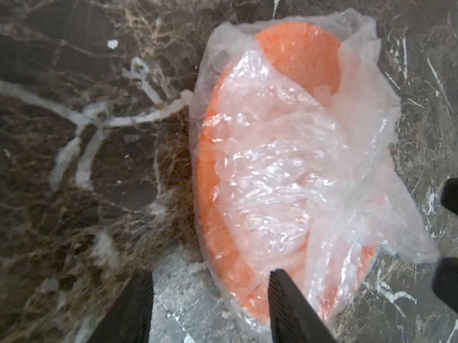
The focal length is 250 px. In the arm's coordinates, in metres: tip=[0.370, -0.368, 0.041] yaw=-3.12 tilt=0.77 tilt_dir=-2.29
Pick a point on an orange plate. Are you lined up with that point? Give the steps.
Orange plate: at (299, 47)
Spot straight below the gripper: (180, 262)
Error right in the image ~ 0.054 m
Error up in the image ~ 0.097 m
Image right, in the arm's axes = (cos(yaw), sin(yaw)) = (cos(-3.12), sin(-3.12)) = (-1.000, -0.022)
Image up, in the arm's axes = (-sin(yaw), cos(yaw)) = (0.022, -1.000)
Move = error right * image right + error up * image up = 0.054 * (-1.000, -0.022) + 0.097 * (0.022, -1.000) = (-0.052, -0.098) m
New position = tip + move = (0.370, -0.368) + (-0.052, -0.098) = (0.318, -0.466) m
Length of the move = sqrt((-0.052)**2 + (-0.098)**2) = 0.111 m
Lined up (within 0.02 m)? 0.111 >= 0.02, so no
